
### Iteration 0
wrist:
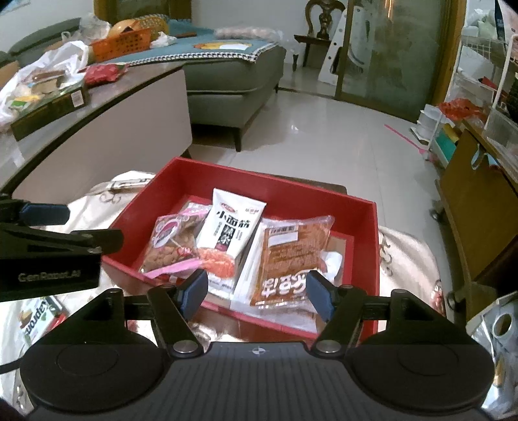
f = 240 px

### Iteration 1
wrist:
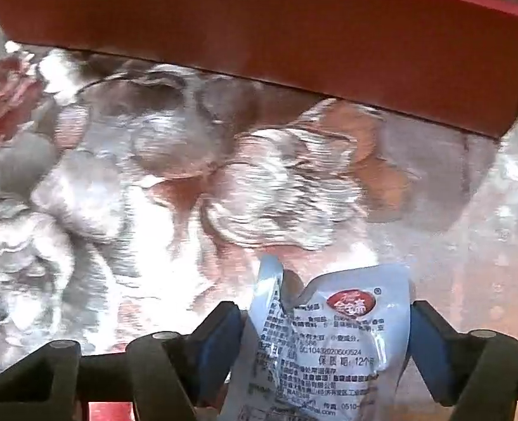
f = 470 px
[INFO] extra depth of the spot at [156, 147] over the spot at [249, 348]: 69 mm
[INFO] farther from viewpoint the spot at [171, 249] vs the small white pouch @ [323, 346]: The spot at [171, 249]
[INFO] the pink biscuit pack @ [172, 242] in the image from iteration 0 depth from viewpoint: 245 mm
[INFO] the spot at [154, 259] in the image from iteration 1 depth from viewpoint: 182 mm
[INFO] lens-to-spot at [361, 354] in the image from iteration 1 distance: 130 mm
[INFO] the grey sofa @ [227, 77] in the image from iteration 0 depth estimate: 693 mm
